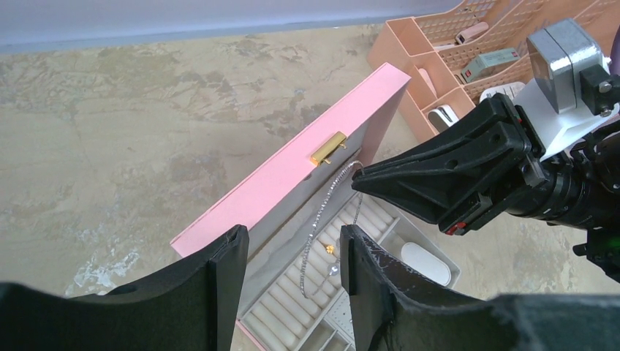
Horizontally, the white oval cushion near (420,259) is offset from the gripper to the right.
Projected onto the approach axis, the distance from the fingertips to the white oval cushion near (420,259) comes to 0.103 metres.
